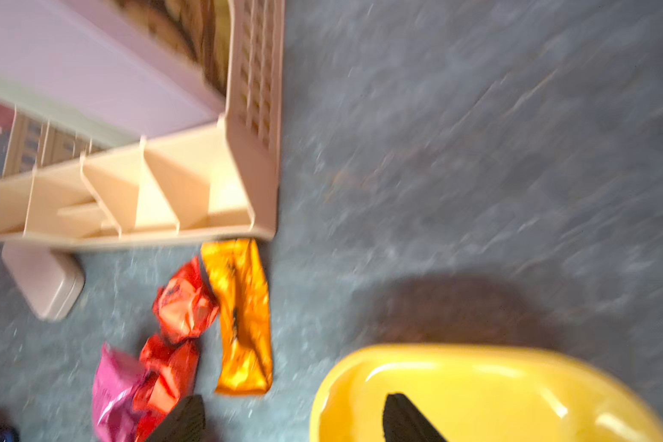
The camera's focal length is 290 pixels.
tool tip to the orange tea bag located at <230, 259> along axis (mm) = 169
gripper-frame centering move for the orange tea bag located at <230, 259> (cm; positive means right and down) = (-5.6, 3.5)
